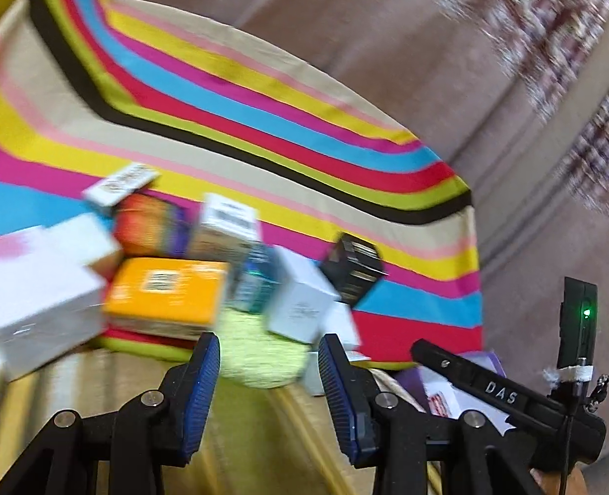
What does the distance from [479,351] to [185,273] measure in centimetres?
47.0

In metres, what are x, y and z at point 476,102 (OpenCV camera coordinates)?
(0.454, -0.372, 0.637)

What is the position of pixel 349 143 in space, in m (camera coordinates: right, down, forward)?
(0.110, -0.242, 0.684)

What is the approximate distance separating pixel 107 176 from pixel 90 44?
0.829 feet

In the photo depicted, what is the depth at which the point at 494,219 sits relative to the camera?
983 mm

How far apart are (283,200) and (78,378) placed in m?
0.339

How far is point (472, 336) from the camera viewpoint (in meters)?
0.490

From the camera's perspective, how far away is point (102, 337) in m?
0.155

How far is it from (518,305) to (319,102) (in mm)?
981

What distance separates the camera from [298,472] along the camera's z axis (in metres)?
0.121

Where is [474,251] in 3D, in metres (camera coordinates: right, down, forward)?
(0.350, 0.006, 0.557)

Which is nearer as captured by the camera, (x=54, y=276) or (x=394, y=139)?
(x=54, y=276)

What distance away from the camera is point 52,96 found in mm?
233

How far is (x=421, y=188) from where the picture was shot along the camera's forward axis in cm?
66.1

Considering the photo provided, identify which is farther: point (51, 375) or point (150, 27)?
point (150, 27)

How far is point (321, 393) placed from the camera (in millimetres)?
189

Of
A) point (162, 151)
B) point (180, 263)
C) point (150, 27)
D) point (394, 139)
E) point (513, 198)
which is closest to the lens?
point (180, 263)

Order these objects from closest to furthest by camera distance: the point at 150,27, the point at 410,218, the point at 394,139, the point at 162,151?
1. the point at 162,151
2. the point at 150,27
3. the point at 410,218
4. the point at 394,139

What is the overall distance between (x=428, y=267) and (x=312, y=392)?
44.3cm

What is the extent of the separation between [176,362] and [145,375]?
45 millimetres

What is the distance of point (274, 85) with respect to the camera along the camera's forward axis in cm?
59.0

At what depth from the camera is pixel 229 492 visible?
95mm

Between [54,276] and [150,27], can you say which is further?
[150,27]
